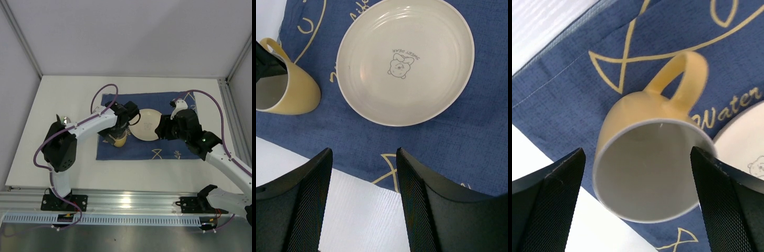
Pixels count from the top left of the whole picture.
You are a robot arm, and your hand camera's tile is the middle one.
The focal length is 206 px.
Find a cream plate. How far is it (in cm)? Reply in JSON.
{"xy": [369, 68], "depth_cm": 33.1}
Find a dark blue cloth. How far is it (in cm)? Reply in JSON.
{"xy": [506, 141], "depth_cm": 26.2}
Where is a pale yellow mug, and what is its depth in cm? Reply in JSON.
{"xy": [298, 89], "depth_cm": 28.6}
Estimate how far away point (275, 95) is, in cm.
32.5
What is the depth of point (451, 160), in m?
0.283
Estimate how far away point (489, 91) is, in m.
0.275
